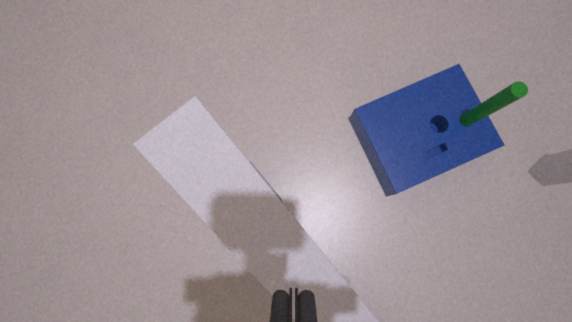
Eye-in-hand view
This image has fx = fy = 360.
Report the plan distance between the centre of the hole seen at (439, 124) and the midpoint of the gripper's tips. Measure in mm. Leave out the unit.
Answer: 157
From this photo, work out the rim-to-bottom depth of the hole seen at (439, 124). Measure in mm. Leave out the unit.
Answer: 22
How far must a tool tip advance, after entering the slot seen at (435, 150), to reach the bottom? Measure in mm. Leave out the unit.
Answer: 12
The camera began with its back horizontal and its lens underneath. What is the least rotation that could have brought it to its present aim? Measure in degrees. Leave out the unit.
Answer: 10
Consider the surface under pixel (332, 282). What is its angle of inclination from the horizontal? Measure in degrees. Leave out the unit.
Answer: 25
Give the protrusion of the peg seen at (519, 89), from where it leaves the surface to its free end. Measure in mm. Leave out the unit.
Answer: 70
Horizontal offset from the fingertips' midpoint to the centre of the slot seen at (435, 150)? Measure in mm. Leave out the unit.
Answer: 139
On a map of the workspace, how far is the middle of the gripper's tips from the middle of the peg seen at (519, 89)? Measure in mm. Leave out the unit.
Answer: 175
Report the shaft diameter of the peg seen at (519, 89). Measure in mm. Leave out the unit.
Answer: 10
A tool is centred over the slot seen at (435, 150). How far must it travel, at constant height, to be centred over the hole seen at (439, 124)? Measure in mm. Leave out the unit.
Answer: 23
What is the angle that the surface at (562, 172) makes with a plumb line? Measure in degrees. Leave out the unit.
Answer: 0
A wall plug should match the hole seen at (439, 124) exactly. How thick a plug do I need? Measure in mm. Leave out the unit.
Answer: 15
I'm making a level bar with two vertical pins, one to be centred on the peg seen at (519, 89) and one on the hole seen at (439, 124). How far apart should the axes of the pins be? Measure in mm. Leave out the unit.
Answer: 22
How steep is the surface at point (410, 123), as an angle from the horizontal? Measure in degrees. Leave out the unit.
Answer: 0
